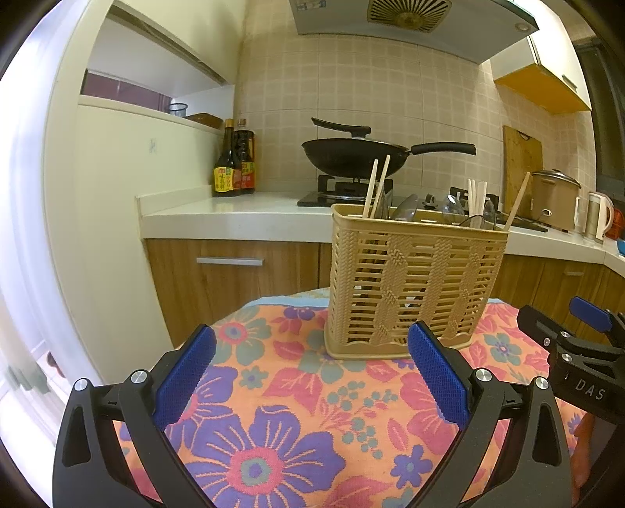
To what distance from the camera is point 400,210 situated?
0.658 feet

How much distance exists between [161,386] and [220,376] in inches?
6.42

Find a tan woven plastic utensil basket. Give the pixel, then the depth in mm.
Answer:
[414, 285], 203 mm

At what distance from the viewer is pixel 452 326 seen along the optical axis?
0.739 feet

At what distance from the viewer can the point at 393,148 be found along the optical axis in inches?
20.97

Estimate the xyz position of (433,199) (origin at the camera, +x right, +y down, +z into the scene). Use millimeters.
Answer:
(285, -142, 502)

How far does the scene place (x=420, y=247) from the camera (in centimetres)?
18.8

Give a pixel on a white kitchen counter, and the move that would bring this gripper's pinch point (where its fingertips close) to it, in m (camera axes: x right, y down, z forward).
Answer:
[234, 215], offset (-0.139, -0.114, 0.282)

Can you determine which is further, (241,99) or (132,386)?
(241,99)

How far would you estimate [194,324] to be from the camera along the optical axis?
0.529m

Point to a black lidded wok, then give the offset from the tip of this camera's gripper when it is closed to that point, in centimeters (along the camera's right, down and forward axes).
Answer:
(352, 156), offset (10.2, -29.4, 43.2)

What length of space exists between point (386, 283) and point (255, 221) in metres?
0.283

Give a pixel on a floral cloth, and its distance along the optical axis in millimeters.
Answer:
(274,449), 136 millimeters

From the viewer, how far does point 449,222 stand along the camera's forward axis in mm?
250

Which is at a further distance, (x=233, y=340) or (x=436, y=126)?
(x=436, y=126)

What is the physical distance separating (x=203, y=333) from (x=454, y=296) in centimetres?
22.4

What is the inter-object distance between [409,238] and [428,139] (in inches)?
37.03

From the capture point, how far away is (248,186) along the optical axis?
0.834 metres

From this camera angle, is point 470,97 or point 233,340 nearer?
point 233,340

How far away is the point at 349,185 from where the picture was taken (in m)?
0.663

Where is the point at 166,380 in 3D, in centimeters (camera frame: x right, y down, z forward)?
(-4.9, 4.1, 6.3)
